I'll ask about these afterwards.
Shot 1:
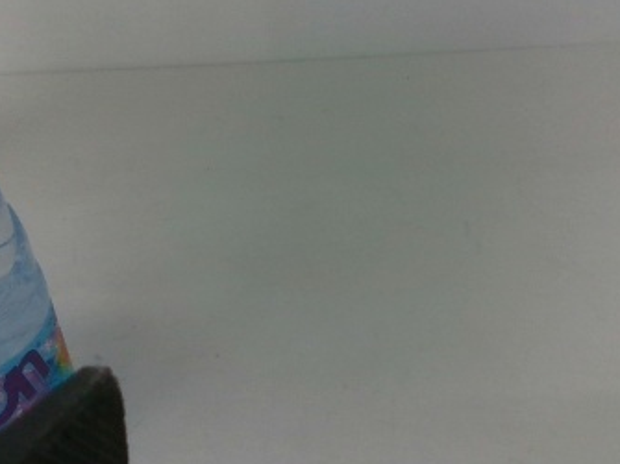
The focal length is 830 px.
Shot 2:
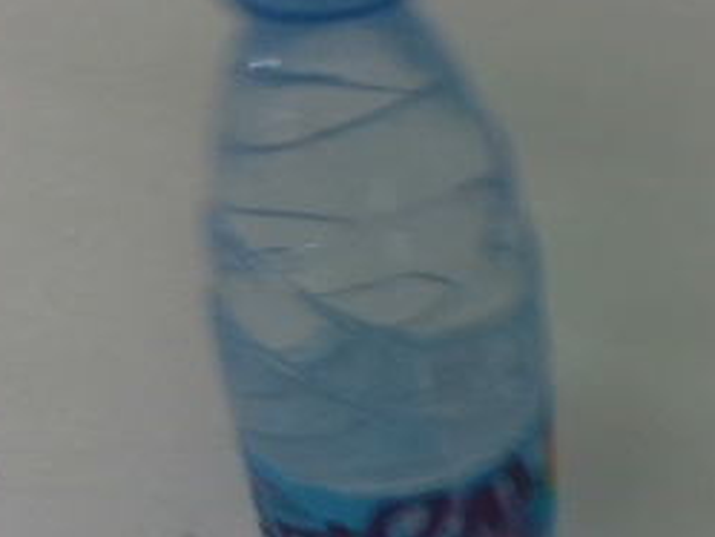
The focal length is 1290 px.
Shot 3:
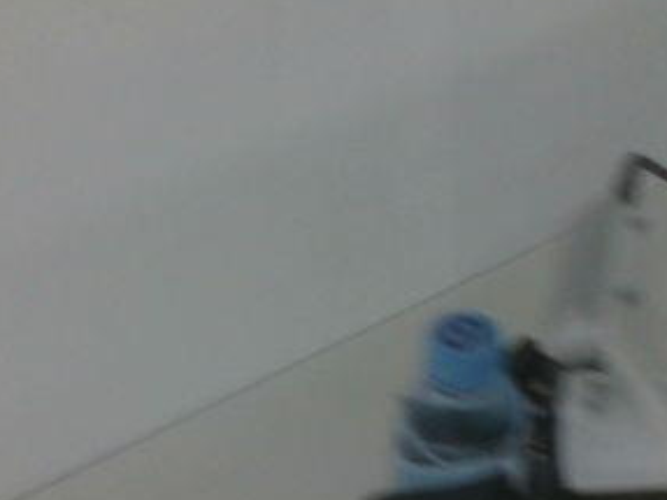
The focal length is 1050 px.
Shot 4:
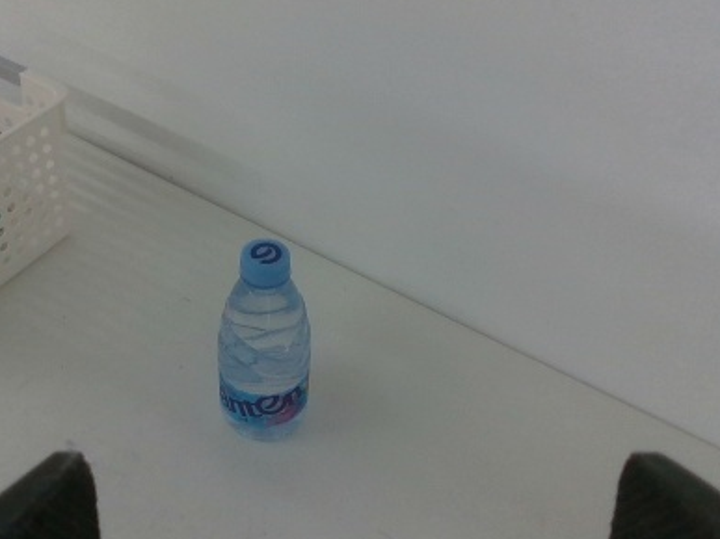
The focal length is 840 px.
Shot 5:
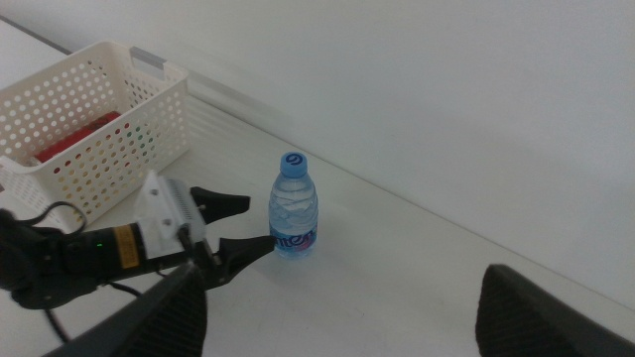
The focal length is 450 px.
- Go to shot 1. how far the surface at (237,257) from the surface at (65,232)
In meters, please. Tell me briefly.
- About 0.099m apart.
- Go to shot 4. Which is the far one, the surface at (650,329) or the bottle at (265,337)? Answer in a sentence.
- The more distant is the surface at (650,329).
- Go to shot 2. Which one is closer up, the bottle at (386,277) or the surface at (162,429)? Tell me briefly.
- The bottle at (386,277), by the look of it.
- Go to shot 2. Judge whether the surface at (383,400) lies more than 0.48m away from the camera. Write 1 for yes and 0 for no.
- 0
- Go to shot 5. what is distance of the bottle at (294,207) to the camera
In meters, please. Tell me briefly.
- 0.545m from the camera.
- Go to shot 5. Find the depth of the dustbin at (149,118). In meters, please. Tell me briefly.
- Roughly 0.634m from the viewpoint.
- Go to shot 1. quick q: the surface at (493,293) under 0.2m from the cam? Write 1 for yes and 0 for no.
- 0
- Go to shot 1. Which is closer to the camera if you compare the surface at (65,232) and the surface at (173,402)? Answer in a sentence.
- The surface at (173,402) is in front.
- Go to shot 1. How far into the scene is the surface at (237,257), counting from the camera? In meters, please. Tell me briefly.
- About 0.419m.
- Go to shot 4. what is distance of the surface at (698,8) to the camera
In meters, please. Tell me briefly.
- Maybe 0.484m.
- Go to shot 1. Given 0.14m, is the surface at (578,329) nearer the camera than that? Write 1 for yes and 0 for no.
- 0
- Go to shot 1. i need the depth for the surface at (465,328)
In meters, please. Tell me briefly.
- Close to 0.365m.
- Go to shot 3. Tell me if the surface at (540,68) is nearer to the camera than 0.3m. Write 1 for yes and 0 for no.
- 0
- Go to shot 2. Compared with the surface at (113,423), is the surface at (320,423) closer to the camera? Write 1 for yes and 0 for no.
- 1
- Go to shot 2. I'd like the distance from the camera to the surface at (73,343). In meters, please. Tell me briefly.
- 0.381m from the camera.
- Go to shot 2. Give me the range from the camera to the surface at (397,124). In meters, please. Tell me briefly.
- About 0.211m from the camera.
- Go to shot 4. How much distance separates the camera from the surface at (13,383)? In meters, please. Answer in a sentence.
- That's 0.623m.
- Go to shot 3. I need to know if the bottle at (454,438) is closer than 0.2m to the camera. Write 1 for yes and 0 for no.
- 0
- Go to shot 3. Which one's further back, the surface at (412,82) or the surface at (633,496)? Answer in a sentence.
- I think the surface at (412,82).
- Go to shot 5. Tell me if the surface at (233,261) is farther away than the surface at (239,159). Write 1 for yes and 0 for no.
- 0
